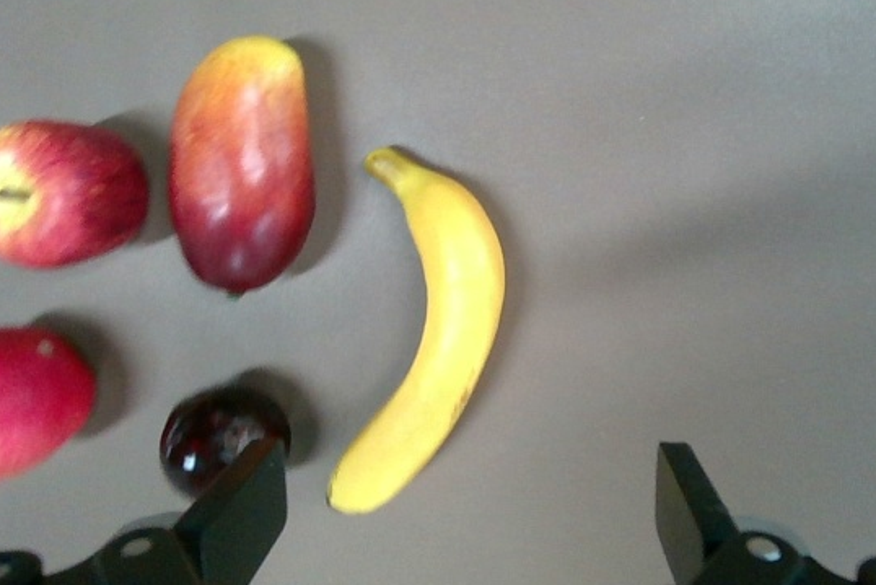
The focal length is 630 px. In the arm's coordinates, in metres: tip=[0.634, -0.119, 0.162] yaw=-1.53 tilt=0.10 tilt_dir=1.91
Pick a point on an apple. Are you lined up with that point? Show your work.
Apple: pixel (65, 184)
Where the gripper would land: (521, 317)
Gap right in the image ≈ -0.197 m
Gap up in the image ≈ 0.075 m
Image right, in the arm's axes = (cos(yaw), sin(yaw)) = (cos(-1.53), sin(-1.53)) = (0.041, -0.999)
Image up, in the arm's axes = (-sin(yaw), cos(yaw)) = (0.999, 0.041)
Move = gap right × image right + gap up × image up = -0.197 × (0.041, -0.999) + 0.075 × (0.999, 0.041) = (0.067, 0.200) m
Target = tip + move = (0.634, -0.119) + (0.067, 0.200) = (0.701, 0.081) m
Distance to move = √(0.067² + 0.200²) = 0.211 m
Lined up (within 0.02 m)? 0.211 ≥ 0.02, so no
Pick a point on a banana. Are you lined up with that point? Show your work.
Banana: pixel (451, 230)
Where the gripper would land: (521, 317)
Gap right in the image ≈ -0.028 m
Gap up in the image ≈ 0.049 m
Image right, in the arm's axes = (cos(yaw), sin(yaw)) = (cos(-1.53), sin(-1.53)) = (0.041, -0.999)
Image up, in the arm's axes = (-sin(yaw), cos(yaw)) = (0.999, 0.041)
Move = gap right × image right + gap up × image up = -0.028 × (0.041, -0.999) + 0.049 × (0.999, 0.041) = (0.048, 0.030) m
Target = tip + move = (0.634, -0.119) + (0.048, 0.030) = (0.682, -0.089) m
Distance to move = √(0.048² + 0.030²) = 0.057 m
Lined up (within 0.02 m)? 0.057 ≥ 0.02, so no
